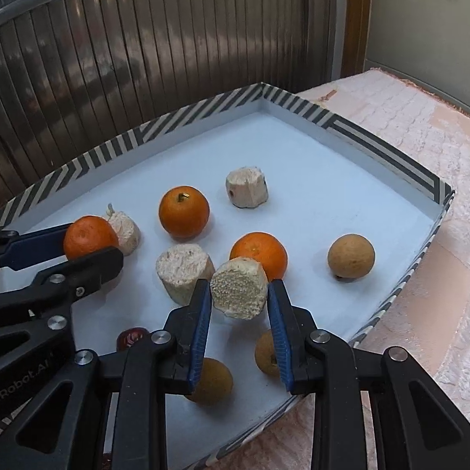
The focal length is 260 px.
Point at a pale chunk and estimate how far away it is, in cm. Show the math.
Location: (238, 284)
Edges: (235, 317), (242, 257)
Span in pixels = √((242 - 235)² + (317 - 257)²) = 60 px
True span ≈ 2.8 cm
Depth = focal length × true span / span in pixels = 260 × 2.8 / 60 = 12.1 cm
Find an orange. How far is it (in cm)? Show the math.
Location: (261, 247)
Edges: (238, 240), (286, 267)
Span in pixels = √((286 - 238)² + (267 - 240)²) = 55 px
True span ≈ 2.9 cm
Depth = focal length × true span / span in pixels = 260 × 2.9 / 55 = 13.7 cm
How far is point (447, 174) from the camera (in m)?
0.207
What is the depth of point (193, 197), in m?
0.153
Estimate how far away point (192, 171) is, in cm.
21.4
